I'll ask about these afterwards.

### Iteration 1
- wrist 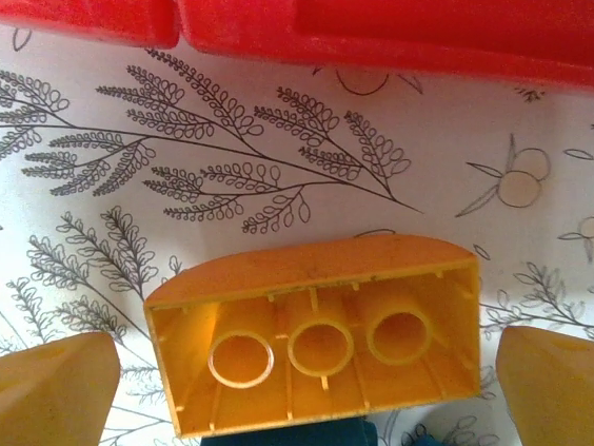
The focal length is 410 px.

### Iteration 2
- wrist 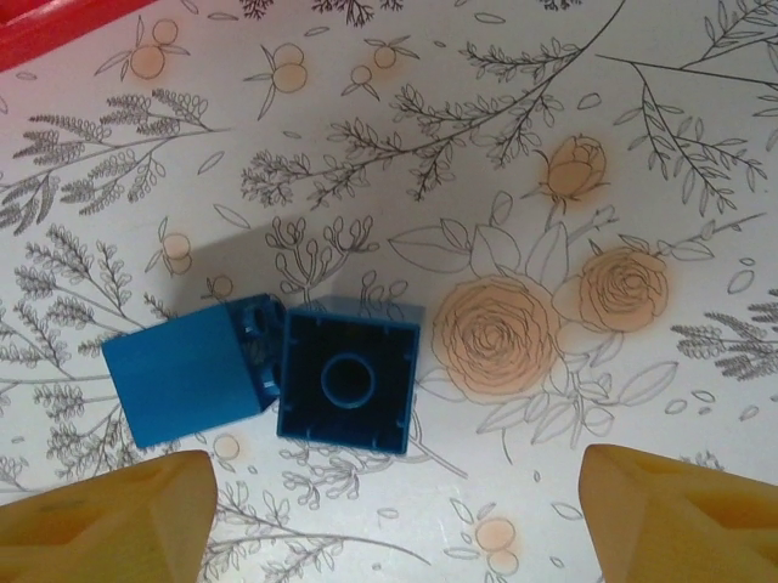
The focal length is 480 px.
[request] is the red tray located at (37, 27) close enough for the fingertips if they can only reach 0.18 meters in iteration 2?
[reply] Yes.
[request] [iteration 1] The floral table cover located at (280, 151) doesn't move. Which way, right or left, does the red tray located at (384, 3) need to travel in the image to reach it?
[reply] Left.
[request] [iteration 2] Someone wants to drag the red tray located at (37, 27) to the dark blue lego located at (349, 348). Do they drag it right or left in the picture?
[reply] Right.
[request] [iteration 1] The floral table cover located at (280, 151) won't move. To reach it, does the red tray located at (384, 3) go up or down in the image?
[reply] Down.
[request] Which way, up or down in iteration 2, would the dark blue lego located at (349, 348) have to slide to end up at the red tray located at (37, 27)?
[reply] Up.
